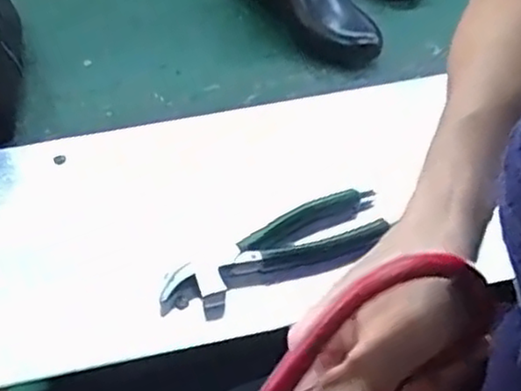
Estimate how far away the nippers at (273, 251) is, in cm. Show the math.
Edge pixels: (159, 308), (384, 218)
Physical size ≈ 18.1 cm
Apparent size = √((384 - 159)² + (308 - 218)²) = 242 px
Focal length ≈ 690 px
Distance from the camera = focal length · physical size / apparent size = 690 · 18.1 / 242 = 51.6 cm
